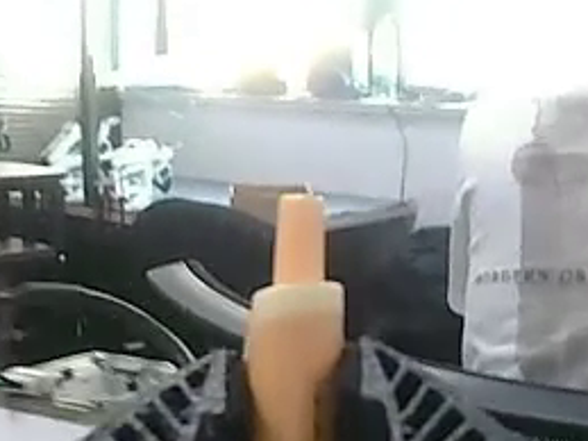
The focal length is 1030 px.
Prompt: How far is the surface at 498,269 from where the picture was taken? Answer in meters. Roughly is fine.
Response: 0.7 m

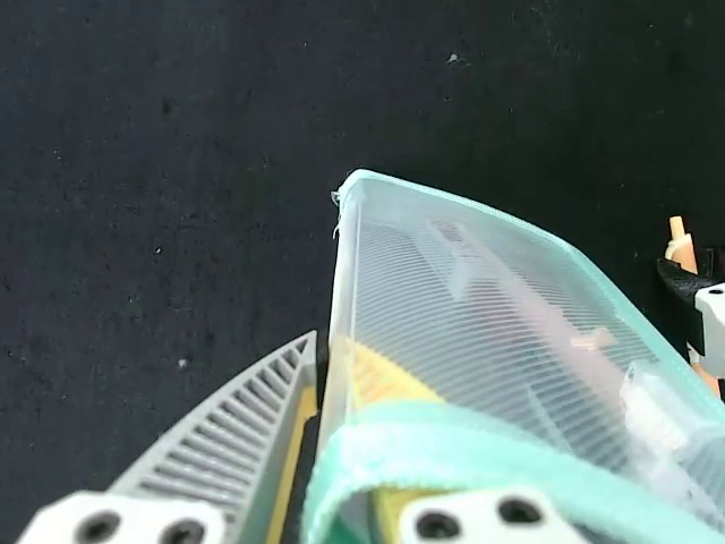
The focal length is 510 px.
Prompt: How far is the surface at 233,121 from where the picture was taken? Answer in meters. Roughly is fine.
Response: 0.2 m

